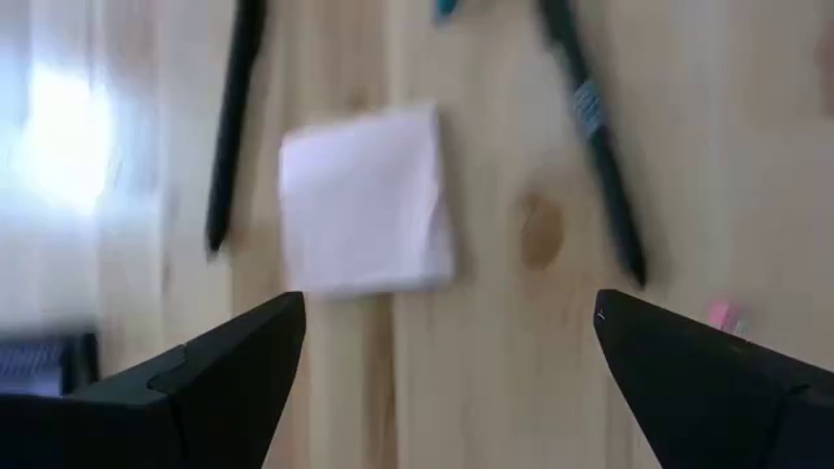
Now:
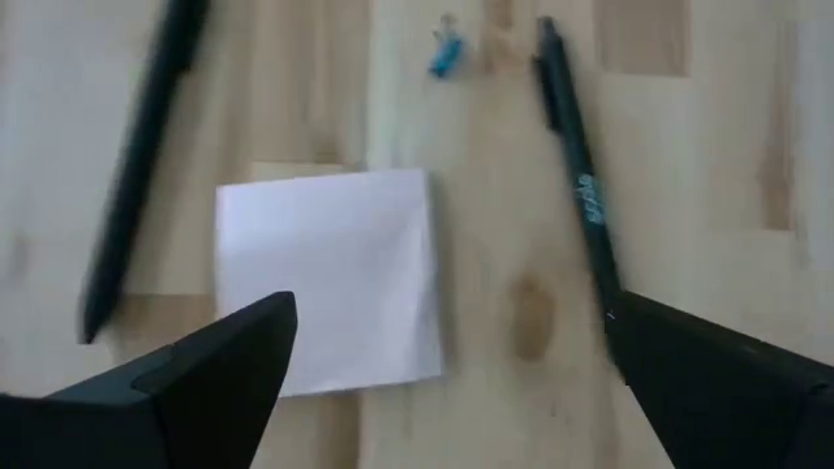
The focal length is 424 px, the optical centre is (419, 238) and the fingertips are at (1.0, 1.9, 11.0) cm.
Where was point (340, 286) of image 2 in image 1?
[367, 211]
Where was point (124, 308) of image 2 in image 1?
[233, 229]
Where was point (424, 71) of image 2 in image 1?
[428, 22]
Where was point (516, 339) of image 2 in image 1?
[525, 246]
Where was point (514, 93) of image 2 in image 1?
[514, 24]
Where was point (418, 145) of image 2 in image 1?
[427, 84]
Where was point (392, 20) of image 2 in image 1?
out of view
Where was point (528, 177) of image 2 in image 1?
[527, 97]
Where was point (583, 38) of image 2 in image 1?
out of view
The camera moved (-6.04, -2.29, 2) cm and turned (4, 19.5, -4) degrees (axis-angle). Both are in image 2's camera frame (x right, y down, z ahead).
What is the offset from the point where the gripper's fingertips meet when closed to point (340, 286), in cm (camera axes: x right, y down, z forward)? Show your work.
In image 1: (367, 211)
Lens distortion: small
Without the rotation = (367, 211) rotated by (-4, -19.5, 4) degrees = (209, 230)
Disparity in x = 209 - 340 = -131 px
Pixels from centre = 209 - 419 = -210 px
Depth = (focal length * move right - pixels from centre * move ahead) / disparity = (424 * (-6.04) - (-210) * 2) / (-131) = (-2560.96 - (-420)) / (-131) = -2140.96 / (-131) = 16.3 cm
Right of the camera = (x - centre x) * depth / focal length = (340 - 419) * 16.3 / 424 = -3.0 cm
Down from the camera = (y - centre y) * depth / focal length = (286 - 238) * 16.3 / 424 = 1.8 cm
Offset = (right, down, depth) - fingertips = (-3.0, 1.8, 16.3) - (1.0, 1.9, 11.0) = (-4.0, -0.1, 5.3) cm
Between the fingers? no
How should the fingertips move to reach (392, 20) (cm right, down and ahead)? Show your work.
In image 1: out of view, so can't triangulate
Estimated depth ~ 16.4 cm
Right of the camera = (x - centre x) * depth / focal length = (392 - 419) * 16.4 / 424 = -1.0 cm
Down from the camera = (y - centre y) * depth / focal length = (20 - 238) * 16.4 / 424 = -8.4 cm
Offset = (right, down, depth) - fingertips = (-1.0, -8.4, 16.4) - (1.0, 1.9, 11.0) = (-2.0, -10.3, 5.4) cm
Between the fingers? no
